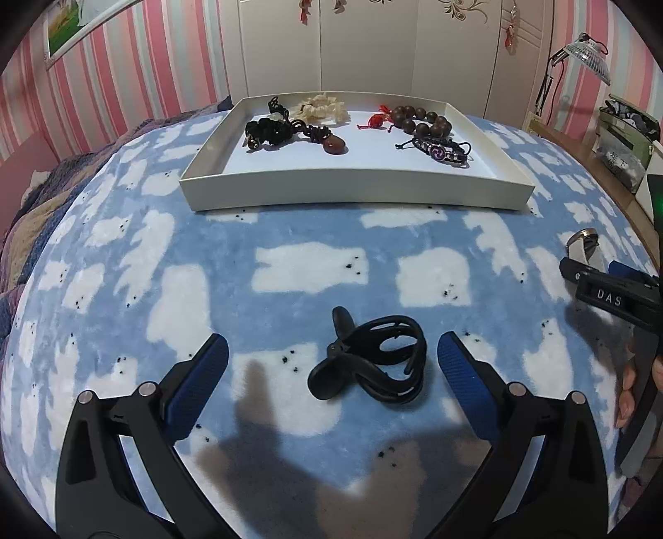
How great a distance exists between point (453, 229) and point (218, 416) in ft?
0.690

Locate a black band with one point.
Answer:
(370, 365)

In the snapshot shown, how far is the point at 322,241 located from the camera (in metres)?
0.182

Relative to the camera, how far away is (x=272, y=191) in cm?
19.0

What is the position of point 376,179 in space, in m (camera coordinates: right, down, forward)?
(0.034, -0.065, 0.185)

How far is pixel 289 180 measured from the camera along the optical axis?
0.183 metres

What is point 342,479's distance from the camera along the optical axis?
0.091m

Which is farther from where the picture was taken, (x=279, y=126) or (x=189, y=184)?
(x=279, y=126)

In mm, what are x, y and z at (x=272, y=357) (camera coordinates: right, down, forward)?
(-32, 50, 131)

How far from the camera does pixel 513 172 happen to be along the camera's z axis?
217mm

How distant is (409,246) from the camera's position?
0.590 ft

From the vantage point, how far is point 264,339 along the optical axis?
0.137 metres

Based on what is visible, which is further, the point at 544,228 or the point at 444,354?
the point at 544,228

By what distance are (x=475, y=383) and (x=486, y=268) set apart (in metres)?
0.123

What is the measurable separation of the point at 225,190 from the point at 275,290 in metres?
0.094

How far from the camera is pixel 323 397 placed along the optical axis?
0.111 metres

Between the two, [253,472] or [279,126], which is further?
[279,126]

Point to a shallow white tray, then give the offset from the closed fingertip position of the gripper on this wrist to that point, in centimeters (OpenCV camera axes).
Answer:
(356, 189), offset (1.9, -9.3, 6.2)

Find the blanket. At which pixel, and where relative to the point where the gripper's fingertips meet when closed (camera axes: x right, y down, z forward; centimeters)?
(289,231), offset (-3.1, -5.9, 5.7)

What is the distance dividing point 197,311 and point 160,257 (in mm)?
66
